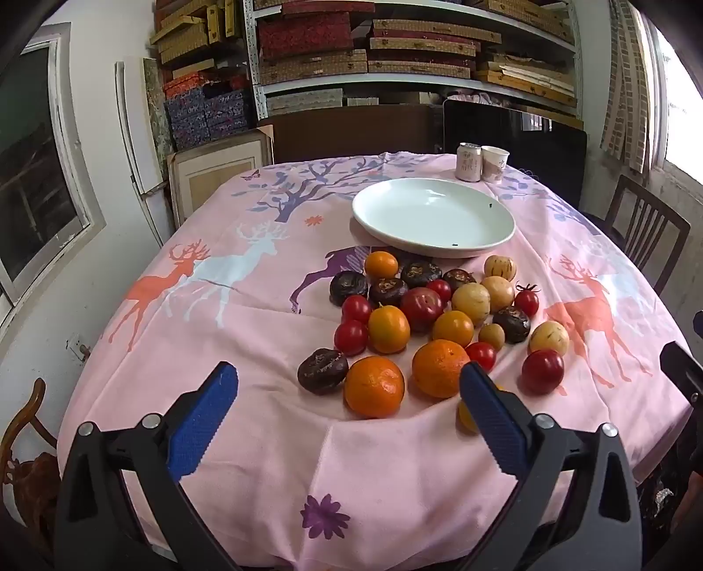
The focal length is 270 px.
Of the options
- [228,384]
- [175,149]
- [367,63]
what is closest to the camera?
[228,384]

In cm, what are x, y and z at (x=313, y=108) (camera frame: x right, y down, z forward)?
(-17.2, -93.0, 115.6)

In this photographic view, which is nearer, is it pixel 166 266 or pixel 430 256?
pixel 430 256

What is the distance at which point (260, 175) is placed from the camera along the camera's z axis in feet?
2.265

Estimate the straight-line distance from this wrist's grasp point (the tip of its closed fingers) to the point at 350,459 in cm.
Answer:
7.7

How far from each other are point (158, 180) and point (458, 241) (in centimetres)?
160.5

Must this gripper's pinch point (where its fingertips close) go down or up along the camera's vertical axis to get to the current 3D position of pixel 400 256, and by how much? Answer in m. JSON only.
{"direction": "up", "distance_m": 0.077}

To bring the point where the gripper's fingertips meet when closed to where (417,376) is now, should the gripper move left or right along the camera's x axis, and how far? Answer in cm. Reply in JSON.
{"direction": "right", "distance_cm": 5.2}

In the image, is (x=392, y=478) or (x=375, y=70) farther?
(x=375, y=70)

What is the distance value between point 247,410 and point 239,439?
27mm

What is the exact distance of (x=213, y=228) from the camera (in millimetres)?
452

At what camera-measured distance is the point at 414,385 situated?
0.206 m

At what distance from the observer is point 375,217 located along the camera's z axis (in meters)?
0.418

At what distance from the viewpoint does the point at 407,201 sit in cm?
46.0

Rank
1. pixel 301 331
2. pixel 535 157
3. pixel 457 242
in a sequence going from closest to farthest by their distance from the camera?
pixel 301 331, pixel 457 242, pixel 535 157

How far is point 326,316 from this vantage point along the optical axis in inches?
10.80

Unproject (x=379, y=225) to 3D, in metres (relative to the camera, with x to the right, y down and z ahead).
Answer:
(0.048, -0.098, 0.402)

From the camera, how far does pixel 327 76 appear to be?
3.336ft

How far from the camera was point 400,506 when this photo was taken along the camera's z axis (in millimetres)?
124

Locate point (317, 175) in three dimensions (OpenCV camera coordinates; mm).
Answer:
(-79, -295, 651)

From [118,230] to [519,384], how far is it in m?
1.526

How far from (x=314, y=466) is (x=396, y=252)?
0.271m

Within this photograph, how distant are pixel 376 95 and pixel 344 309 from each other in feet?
4.643

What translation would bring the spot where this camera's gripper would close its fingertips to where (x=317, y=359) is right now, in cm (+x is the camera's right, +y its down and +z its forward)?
(-2.3, 2.1, 7.8)

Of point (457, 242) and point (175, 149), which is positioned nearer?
point (457, 242)

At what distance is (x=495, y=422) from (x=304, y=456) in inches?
5.57

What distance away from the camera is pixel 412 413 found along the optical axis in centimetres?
18.7
